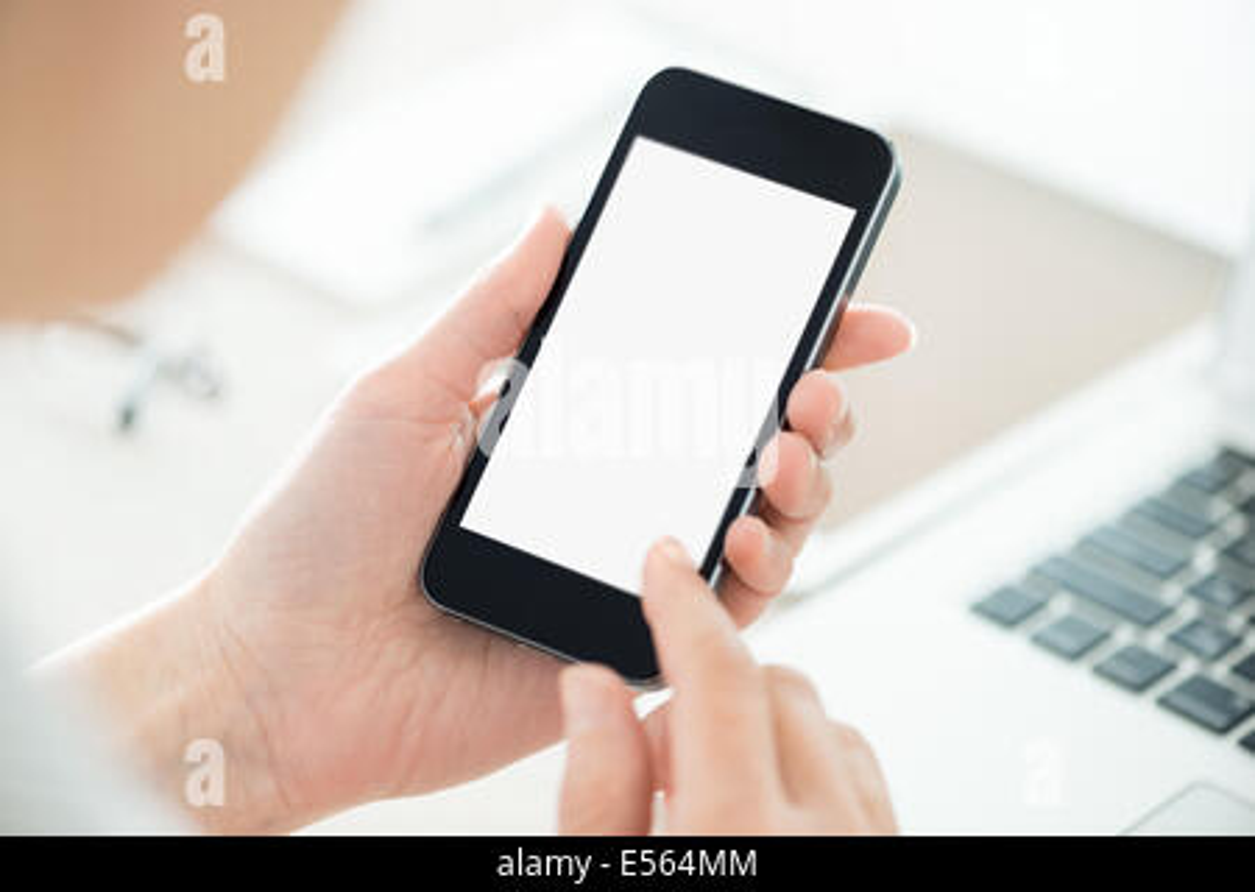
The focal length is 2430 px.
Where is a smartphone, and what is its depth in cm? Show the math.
Position in the image: (659, 366)
Opposite edges: (508, 634), (799, 110)
Apparent span = √((799 − 508)² + (634 − 110)²) = 599 px
Physical span ≈ 12.0 cm
Distance from the camera = focal length × physical span ÷ apparent span = 2430 × 12.0 ÷ 599 = 48.7 cm
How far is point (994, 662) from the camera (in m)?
0.550
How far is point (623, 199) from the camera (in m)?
0.495
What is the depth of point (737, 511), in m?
0.477
